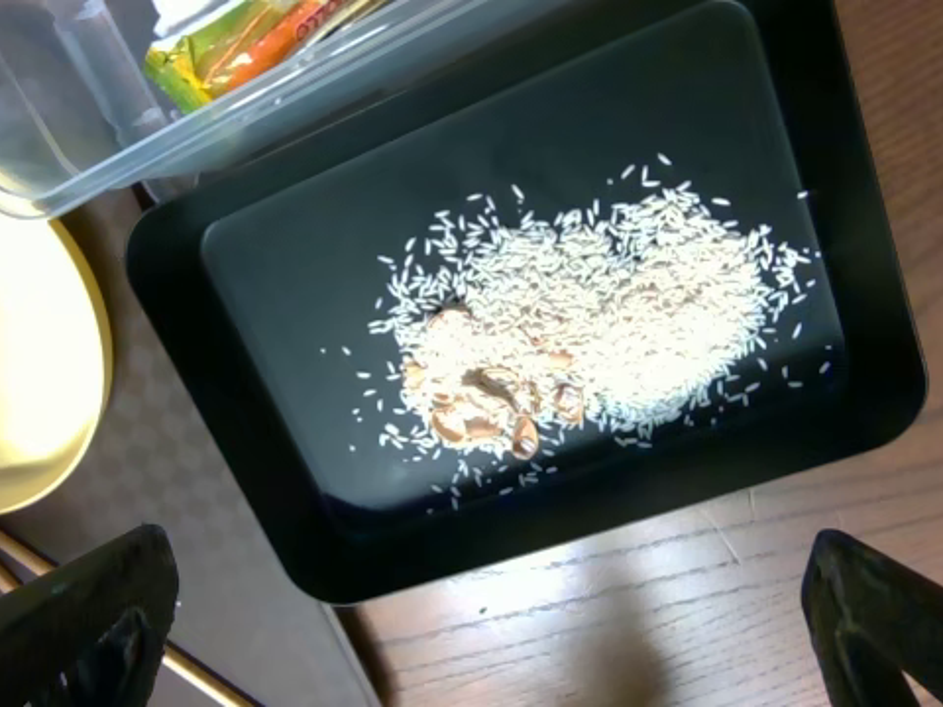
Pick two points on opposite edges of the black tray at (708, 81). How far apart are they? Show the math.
Actual size ≈ 27.4 cm
Edge pixels: (188, 389), (875, 181)
Size in pixels = √((875 - 188)² + (389 - 181)²) = 718 px
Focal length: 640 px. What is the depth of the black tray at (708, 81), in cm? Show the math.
Distance = focal length · actual size / size in pixels = 640 · 27.4 / 718 = 24.4 cm
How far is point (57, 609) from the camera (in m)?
0.07
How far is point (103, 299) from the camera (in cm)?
29.4
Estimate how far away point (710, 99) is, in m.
0.25
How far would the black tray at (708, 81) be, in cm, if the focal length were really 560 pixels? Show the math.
Distance = focal length · actual size / size in pixels = 560 · 27.4 / 718 = 21.4 cm
